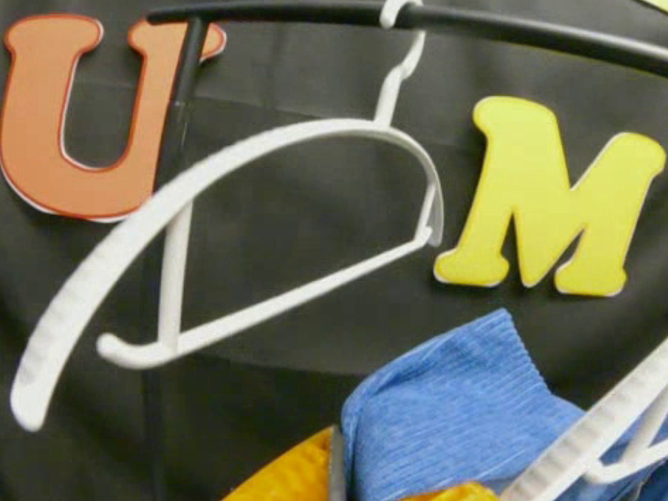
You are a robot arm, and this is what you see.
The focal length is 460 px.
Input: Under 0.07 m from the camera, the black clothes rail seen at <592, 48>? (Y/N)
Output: N
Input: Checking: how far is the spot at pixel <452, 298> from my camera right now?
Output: approximately 0.591 m
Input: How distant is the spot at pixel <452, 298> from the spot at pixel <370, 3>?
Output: approximately 0.468 m
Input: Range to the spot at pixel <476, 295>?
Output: approximately 0.598 m
